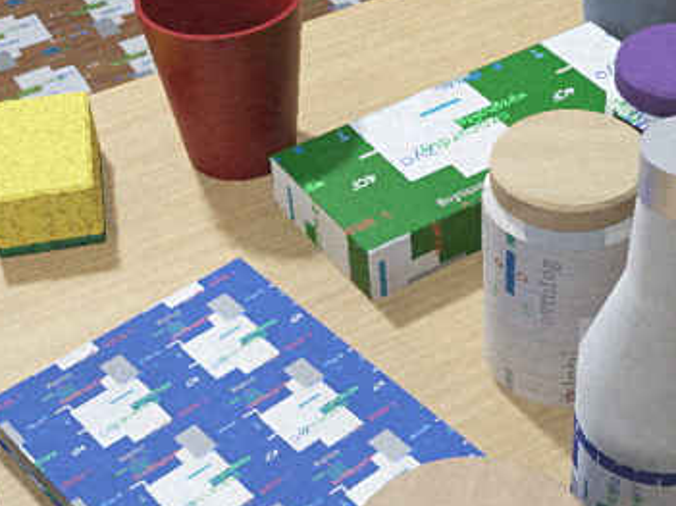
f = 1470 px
Operator: need distance the spot at pixel (166, 83) to the jar at pixel (553, 243)
(Unit: mm) Digits only.
Robot: 267
Operator: Estimate depth: the jar at pixel (553, 243). (Unit: mm) Digits only.
Robot: 601
Operator: How far from the camera would you say the book at pixel (224, 472) is, in mm? Digits only.
Robot: 630
Operator: Find the distance between the spot at pixel (588, 418) and the camera. (Unit: mm) Digits only.
Robot: 497
